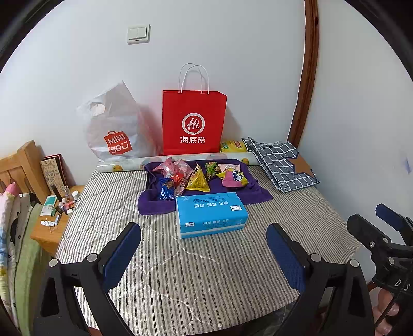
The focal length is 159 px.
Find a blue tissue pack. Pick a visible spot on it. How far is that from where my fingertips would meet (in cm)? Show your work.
Where the fingertips would meet: pixel (203, 220), depth ≈ 13.1 cm
Blue tissue pack: pixel (210, 213), depth ≈ 33.4 cm
Ahead = object depth − fingertip depth = 33.4 − 13.1 = 20.3 cm
Right of the fingertips ≈ 1.6 cm
Down from the fingertips ≈ 3.8 cm
Distance = √(ahead² + right² + down²) = √(20.3² + 1.6² + 3.8²) = 20.7 cm
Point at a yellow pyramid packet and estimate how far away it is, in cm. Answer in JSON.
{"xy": [198, 178], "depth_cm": 47.3}
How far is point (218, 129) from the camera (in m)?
0.588
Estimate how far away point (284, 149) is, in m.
0.695
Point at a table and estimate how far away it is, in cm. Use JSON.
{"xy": [206, 271], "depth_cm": 27.8}
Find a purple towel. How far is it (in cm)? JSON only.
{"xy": [254, 193], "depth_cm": 43.8}
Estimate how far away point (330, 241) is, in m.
0.332
